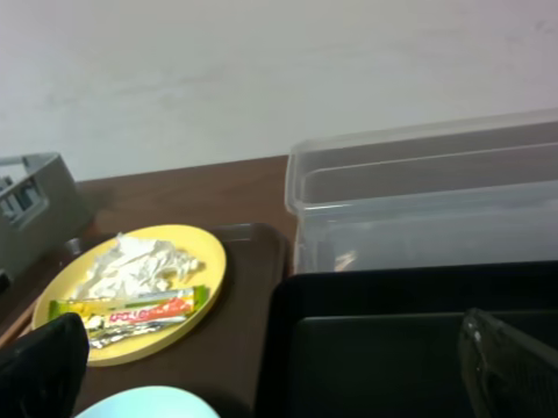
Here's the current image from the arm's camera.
If the robot turned its wrist camera as little as possible so that the round yellow plate near (x=192, y=239) just slipped out of view, would it turn right or left?
right
Suppose the image is mirrored across its horizontal midline. Is the round yellow plate near (x=192, y=239) then right or left of centre?
left
